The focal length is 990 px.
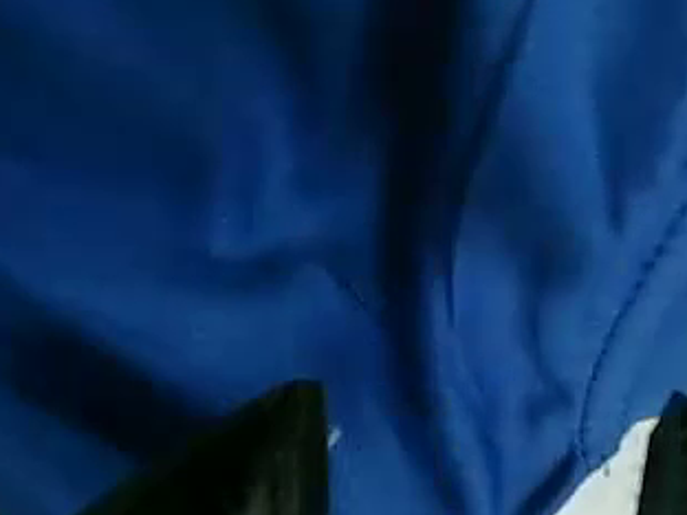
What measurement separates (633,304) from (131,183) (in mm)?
84

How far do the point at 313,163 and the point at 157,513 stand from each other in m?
0.07

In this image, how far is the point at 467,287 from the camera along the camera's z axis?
0.16 metres

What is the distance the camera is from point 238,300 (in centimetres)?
16.3

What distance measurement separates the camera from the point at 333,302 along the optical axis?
0.548 ft

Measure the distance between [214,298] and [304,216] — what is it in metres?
0.02

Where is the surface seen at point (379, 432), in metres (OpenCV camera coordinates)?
(0.006, 0.030, 0.169)

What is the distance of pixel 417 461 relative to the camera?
170 millimetres

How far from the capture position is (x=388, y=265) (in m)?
0.16

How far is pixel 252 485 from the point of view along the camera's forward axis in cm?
11.2

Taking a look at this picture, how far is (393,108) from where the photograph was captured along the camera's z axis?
15.6 cm

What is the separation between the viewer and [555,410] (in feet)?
0.56

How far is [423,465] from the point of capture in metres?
0.17

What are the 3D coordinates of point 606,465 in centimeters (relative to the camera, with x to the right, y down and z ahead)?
(5.1, 4.0, 19.0)

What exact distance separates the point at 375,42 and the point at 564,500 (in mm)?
90

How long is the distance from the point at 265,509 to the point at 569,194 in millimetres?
70

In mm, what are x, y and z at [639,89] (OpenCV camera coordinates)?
(46, -26, 153)
